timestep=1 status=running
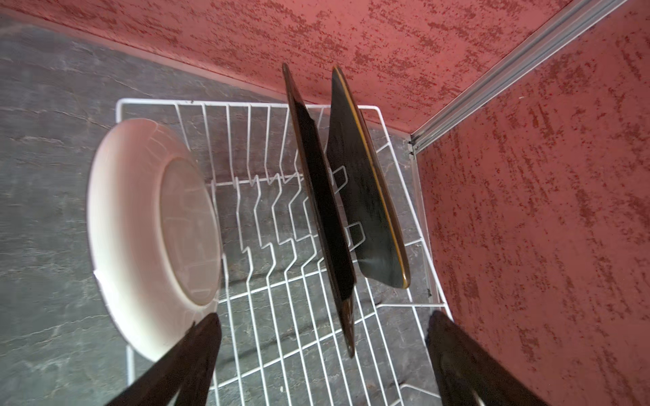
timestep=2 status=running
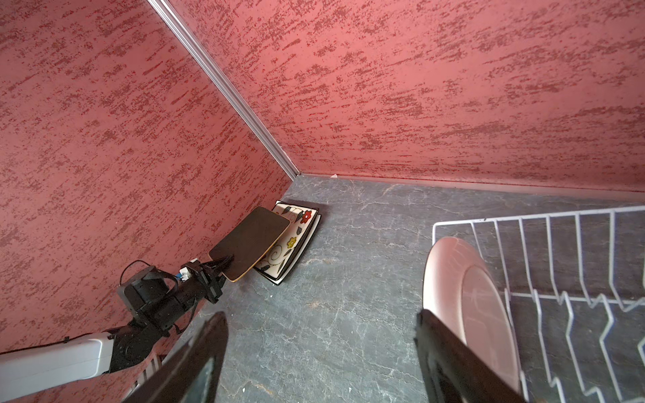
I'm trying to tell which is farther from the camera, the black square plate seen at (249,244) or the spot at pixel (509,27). the black square plate seen at (249,244)
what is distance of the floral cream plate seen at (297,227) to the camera 65.4 centimetres
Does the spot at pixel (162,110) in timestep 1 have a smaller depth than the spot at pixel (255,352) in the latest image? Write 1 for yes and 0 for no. 1
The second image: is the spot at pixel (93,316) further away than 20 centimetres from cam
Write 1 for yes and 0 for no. 1
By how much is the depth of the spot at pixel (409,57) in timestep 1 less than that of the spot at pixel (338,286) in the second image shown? 10.6 centimetres
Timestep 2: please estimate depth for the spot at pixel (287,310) 53.6 centimetres
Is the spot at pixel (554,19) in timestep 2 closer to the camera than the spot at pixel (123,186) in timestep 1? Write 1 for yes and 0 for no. 0
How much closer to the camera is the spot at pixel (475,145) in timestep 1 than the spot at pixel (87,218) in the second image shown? 10.3 centimetres
